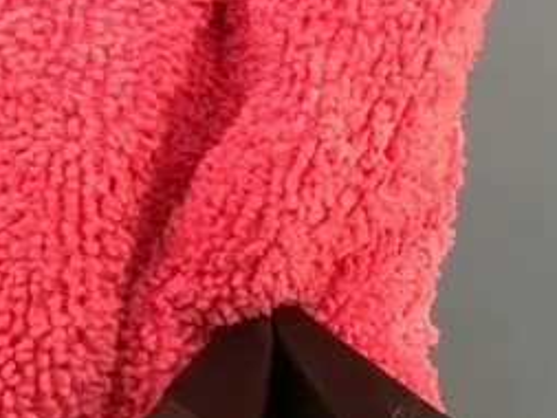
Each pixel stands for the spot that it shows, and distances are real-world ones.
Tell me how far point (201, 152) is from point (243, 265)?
0.097ft

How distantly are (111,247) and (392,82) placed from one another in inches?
2.00

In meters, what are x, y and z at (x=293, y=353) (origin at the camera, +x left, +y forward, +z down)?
(-0.002, 0.088, 0.018)

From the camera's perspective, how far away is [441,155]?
11.5cm

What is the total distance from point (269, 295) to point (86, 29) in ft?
0.18

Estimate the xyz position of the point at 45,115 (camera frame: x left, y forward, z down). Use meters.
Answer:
(0.038, 0.111, -0.015)

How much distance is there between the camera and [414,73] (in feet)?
0.37

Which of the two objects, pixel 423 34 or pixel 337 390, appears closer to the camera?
pixel 337 390

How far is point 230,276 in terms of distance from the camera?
0.333ft

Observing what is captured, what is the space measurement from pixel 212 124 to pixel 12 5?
0.04 m

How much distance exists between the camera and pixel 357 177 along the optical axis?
4.24 inches

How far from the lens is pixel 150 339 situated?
4.16 inches

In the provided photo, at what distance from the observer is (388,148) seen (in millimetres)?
111

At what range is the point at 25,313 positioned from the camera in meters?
0.10

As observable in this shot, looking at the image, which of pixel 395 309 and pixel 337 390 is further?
pixel 395 309

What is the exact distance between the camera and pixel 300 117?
0.351ft

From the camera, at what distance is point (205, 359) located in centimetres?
8.5

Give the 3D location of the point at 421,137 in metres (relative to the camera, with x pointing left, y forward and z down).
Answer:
(-0.021, 0.112, -0.011)
